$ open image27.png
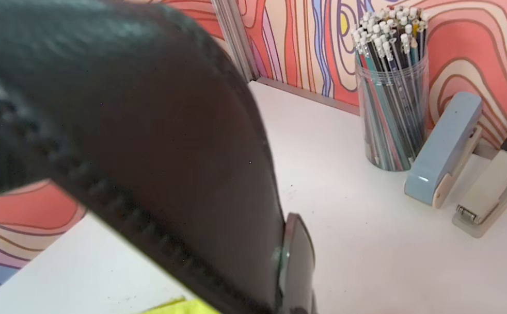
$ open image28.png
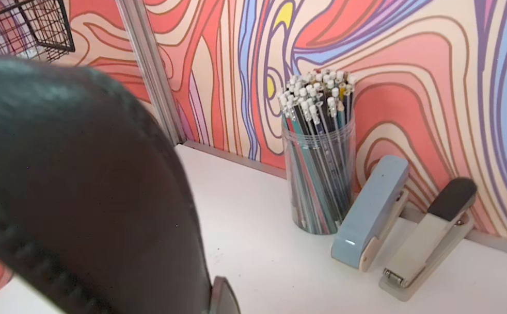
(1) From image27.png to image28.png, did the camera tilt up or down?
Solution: up
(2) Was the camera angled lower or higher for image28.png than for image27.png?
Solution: higher
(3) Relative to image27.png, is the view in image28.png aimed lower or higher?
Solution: higher
